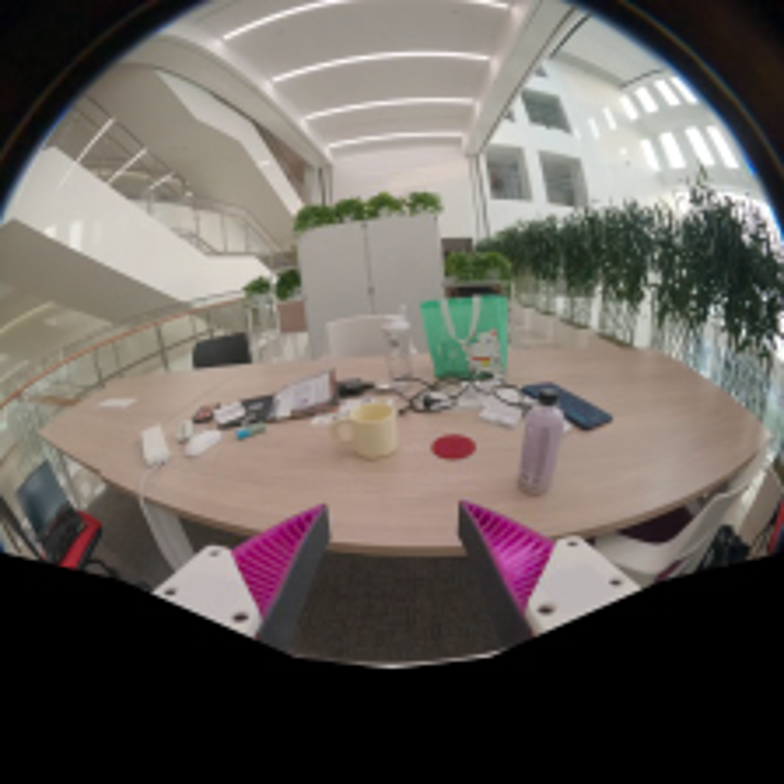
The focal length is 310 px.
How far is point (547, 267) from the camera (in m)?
3.699
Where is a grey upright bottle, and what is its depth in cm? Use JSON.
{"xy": [540, 446], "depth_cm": 41.8}
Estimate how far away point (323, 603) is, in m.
1.203
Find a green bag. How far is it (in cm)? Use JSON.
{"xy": [463, 334], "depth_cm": 93.3}
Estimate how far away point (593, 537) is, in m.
0.365
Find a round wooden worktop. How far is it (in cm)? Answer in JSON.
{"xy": [614, 474], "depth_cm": 44.8}
